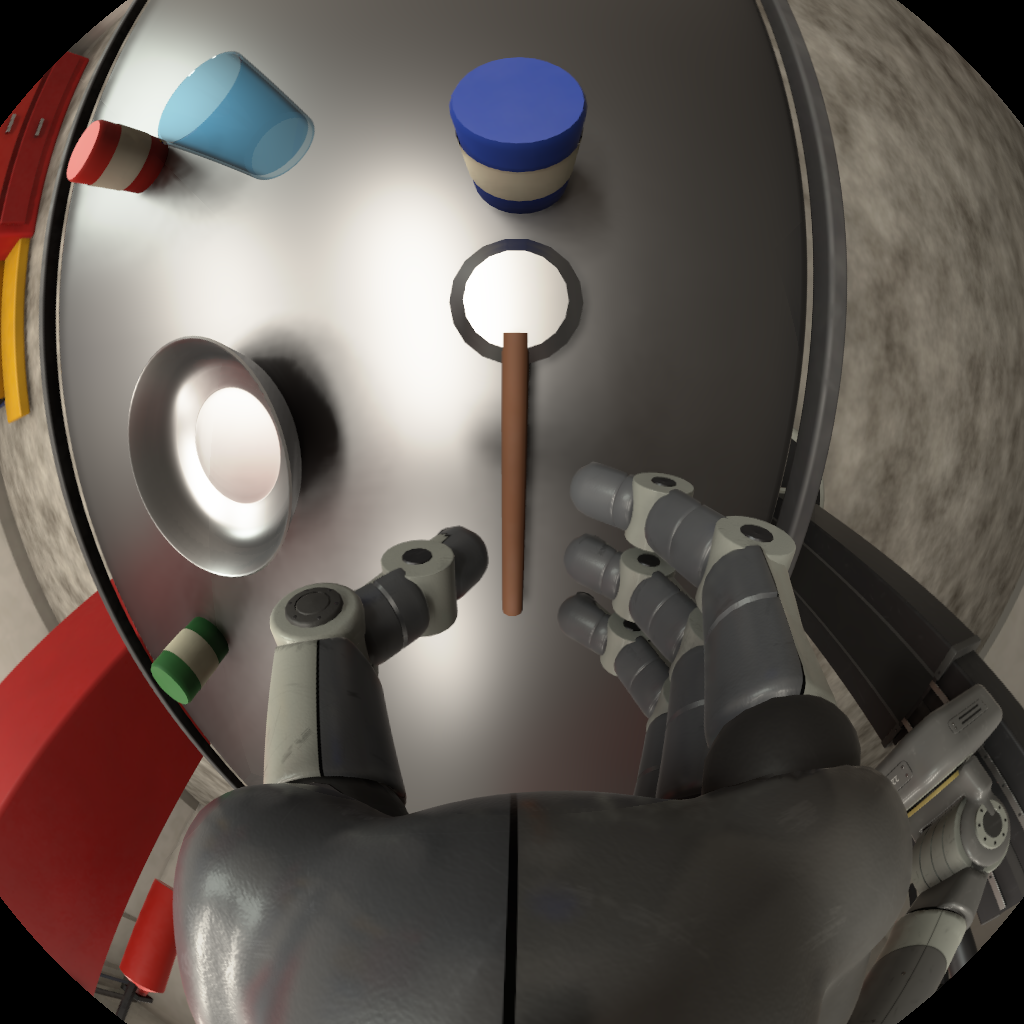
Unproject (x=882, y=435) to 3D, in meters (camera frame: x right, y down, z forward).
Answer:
(1.473, -0.304, 1.010)

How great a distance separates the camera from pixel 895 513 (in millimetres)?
1137

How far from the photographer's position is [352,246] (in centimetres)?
19.7

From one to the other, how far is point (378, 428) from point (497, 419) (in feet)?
0.268

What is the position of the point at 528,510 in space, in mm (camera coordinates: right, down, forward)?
(12, -1, 269)

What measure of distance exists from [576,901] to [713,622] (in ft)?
0.206

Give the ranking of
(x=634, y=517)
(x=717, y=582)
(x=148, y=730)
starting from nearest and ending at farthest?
(x=717, y=582) → (x=634, y=517) → (x=148, y=730)

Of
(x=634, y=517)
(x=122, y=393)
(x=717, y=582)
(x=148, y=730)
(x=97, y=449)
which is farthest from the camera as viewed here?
(x=148, y=730)

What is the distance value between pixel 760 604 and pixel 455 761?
1.548 ft

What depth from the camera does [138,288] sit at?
0.629ft

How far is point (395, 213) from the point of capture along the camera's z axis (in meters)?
0.188

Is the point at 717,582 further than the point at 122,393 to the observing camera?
No

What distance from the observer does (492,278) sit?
191 millimetres

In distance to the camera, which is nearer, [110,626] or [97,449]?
[97,449]

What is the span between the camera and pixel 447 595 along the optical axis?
128mm

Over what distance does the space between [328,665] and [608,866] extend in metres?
0.077

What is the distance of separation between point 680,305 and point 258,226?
0.305m

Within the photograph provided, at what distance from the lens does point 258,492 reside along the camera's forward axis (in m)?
0.263

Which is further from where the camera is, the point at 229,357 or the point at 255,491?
the point at 255,491

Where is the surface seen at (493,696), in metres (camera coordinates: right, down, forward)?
(-0.018, 0.182, 0.350)

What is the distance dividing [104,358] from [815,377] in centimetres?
64.5

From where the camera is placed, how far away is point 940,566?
1.246m

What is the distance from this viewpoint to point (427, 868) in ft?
0.069
